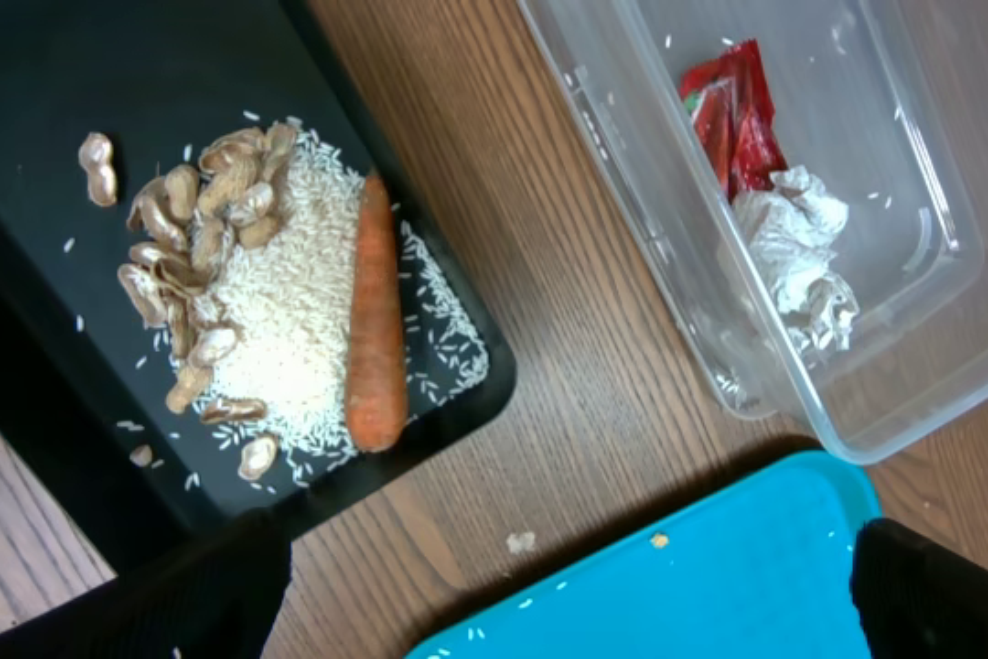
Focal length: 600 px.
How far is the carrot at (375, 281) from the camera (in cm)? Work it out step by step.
Real size ≈ 12.5 cm
Edge pixels: (375, 176), (375, 451)
Size in pixels = 451 - 176 = 275 px
Distance from the camera = focal length · real size / size in pixels = 600 · 12.5 / 275 = 27.3 cm
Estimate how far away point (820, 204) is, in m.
0.281
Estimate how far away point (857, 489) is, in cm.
35.2
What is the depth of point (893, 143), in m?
0.338
